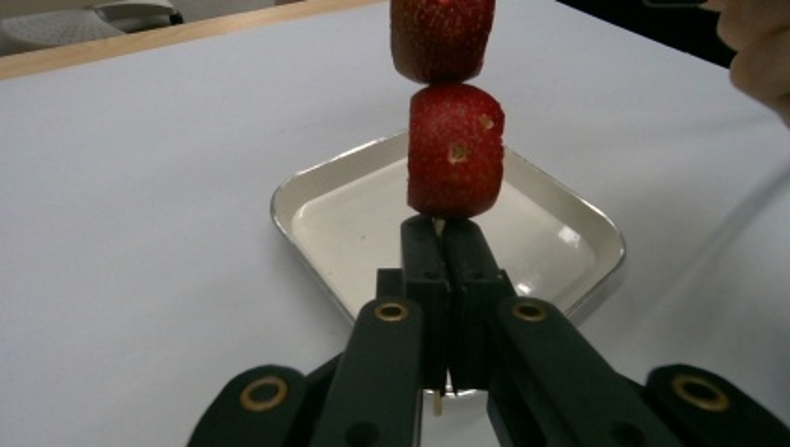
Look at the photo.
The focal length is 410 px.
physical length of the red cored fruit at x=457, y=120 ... 3.0 centimeters.
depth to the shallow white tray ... 23.7 centimeters.
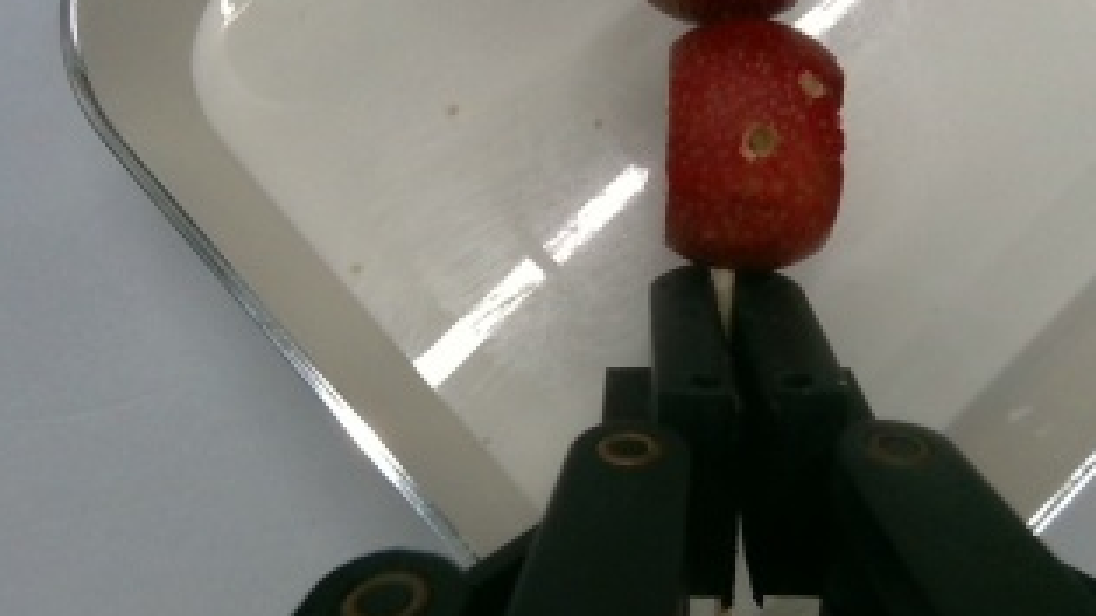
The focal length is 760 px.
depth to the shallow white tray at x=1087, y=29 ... 12.9 centimeters.
